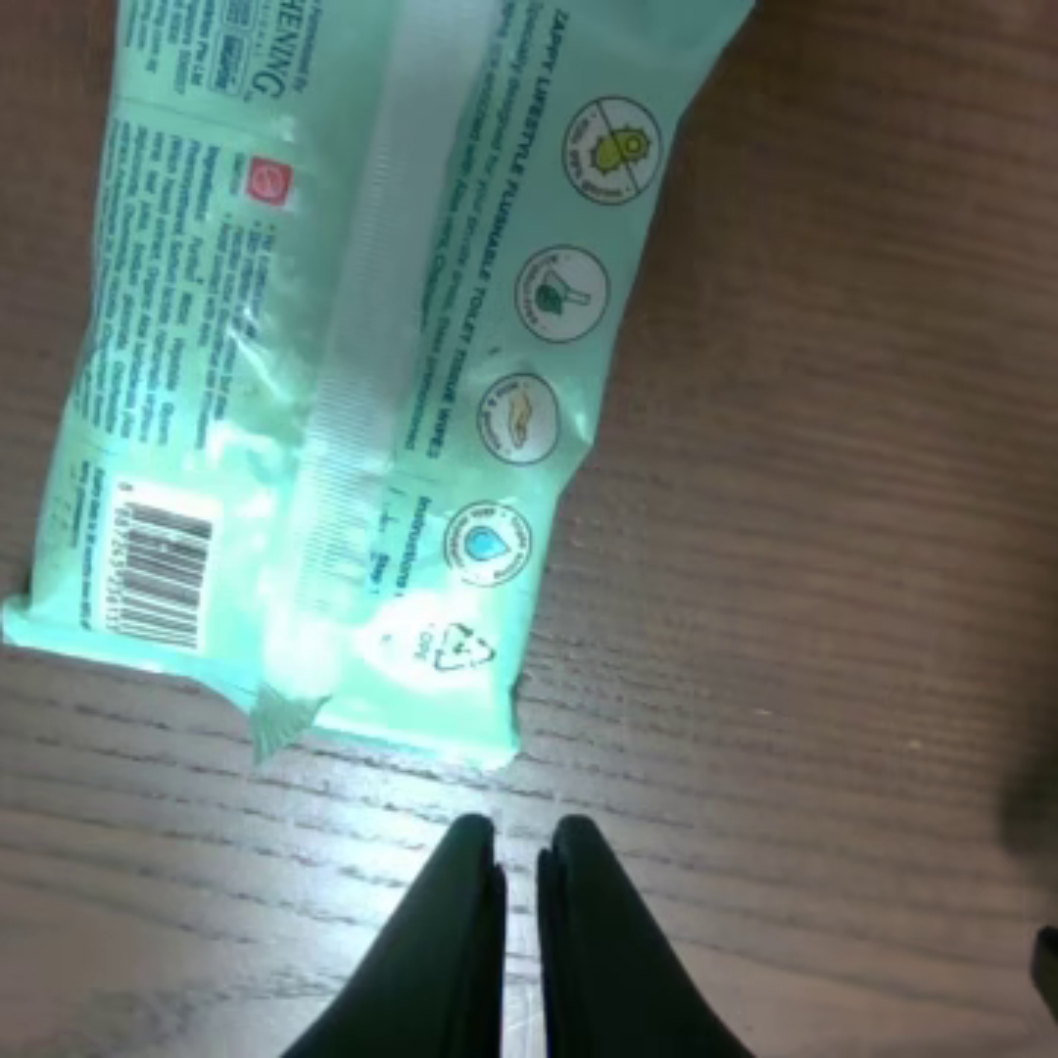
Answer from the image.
To fit around the small barcode at (x=157, y=539), the fingers should spread 0.014 meters.
The estimated distance from the small barcode at (x=157, y=539) to the green bag at (x=383, y=160) is 0.062 meters.
The range from the camera to the small barcode at (x=157, y=539) is 0.138 meters.
